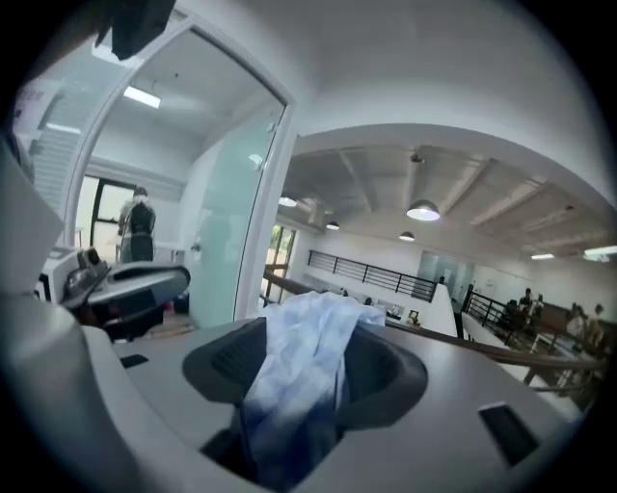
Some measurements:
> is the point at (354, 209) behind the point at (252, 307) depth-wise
yes
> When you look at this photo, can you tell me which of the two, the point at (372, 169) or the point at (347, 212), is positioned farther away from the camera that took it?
the point at (347, 212)
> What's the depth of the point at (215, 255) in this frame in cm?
about 103 centimeters
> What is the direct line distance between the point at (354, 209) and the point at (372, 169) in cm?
about 249 centimeters
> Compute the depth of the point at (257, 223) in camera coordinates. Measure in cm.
about 88 centimeters
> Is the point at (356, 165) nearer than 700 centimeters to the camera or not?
yes
